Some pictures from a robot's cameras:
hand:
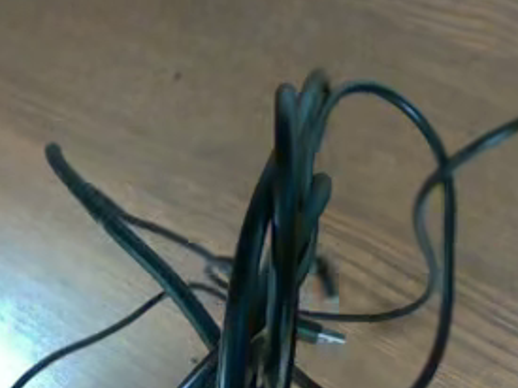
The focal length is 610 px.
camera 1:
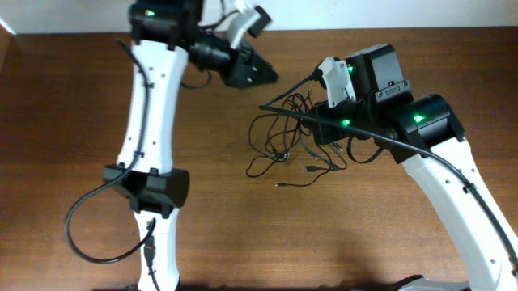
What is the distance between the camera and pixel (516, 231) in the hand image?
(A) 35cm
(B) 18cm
A
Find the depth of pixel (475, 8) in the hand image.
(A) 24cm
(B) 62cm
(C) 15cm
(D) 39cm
D
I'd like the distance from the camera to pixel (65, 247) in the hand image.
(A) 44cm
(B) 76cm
A
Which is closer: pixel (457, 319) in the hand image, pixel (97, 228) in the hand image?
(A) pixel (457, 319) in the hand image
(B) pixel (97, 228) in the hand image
A
